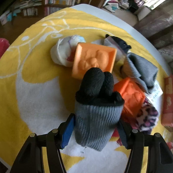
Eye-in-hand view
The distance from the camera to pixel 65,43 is 0.12 metres.
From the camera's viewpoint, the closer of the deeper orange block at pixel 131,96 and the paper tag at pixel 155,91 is the deeper orange block.
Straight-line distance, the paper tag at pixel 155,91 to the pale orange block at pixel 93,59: 0.16 metres.
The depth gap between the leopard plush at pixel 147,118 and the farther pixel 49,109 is 0.04 metres.
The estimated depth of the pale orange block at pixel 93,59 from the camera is 0.10 metres.
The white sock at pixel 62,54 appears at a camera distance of 0.12 metres.
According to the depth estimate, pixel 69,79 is 0.15 metres from the camera.
